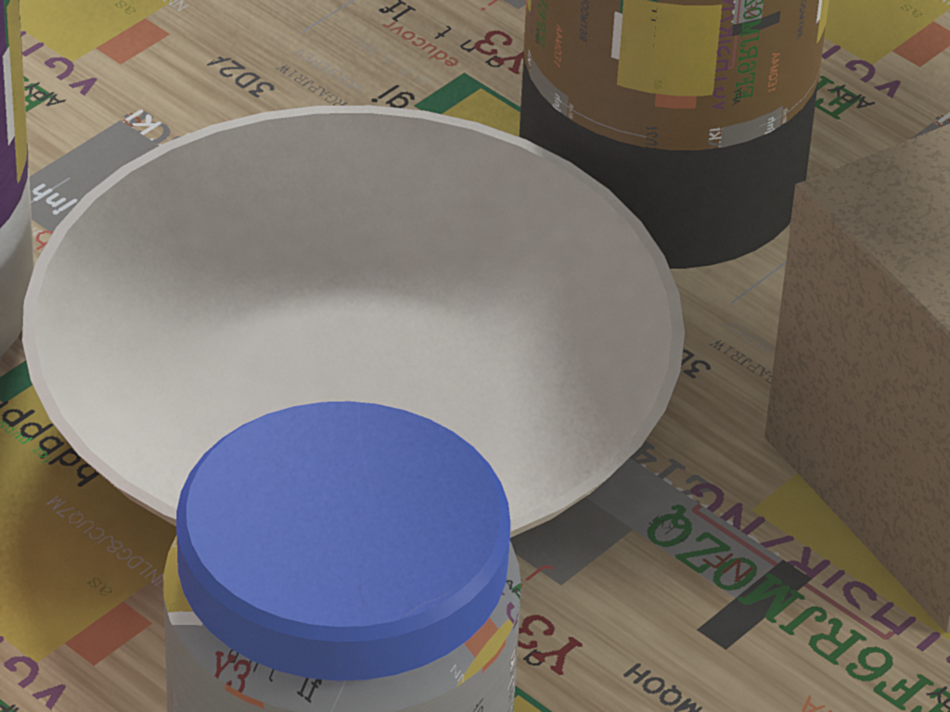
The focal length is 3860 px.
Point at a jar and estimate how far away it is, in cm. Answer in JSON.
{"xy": [341, 569], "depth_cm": 73.6}
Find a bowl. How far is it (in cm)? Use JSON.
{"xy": [354, 299], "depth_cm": 96.9}
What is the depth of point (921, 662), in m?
0.892
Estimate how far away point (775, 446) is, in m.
0.940
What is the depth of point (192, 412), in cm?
93.8
